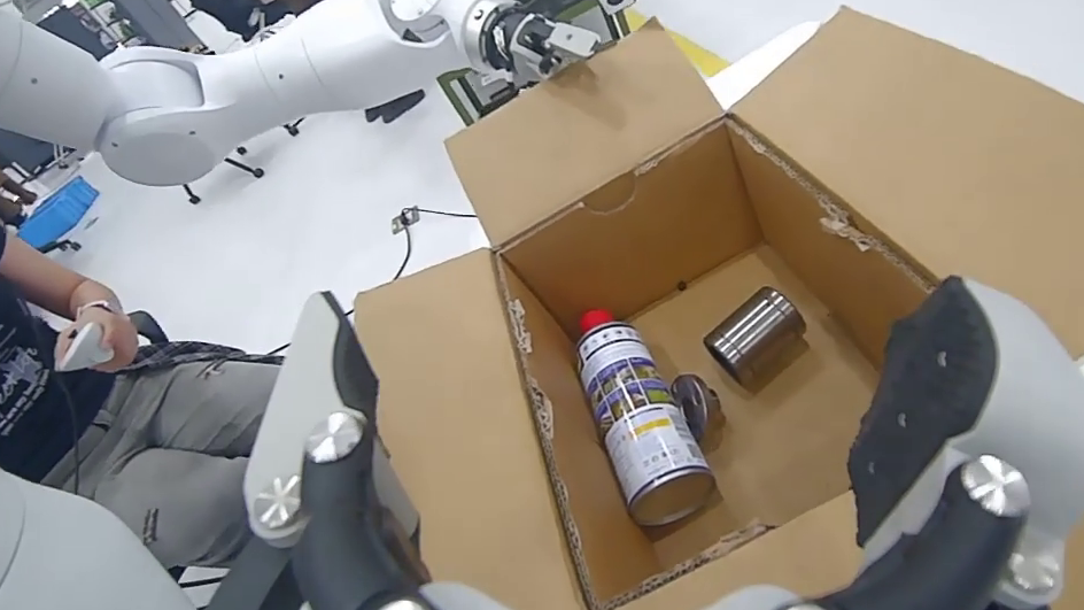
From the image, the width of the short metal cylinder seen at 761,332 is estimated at 7.4 centimeters.
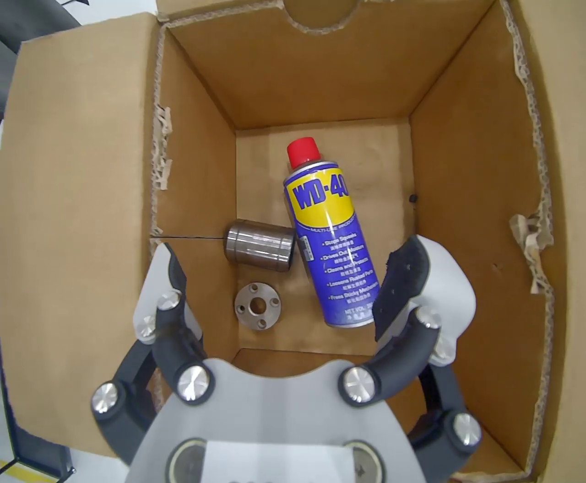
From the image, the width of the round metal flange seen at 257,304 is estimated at 5.5 centimeters.
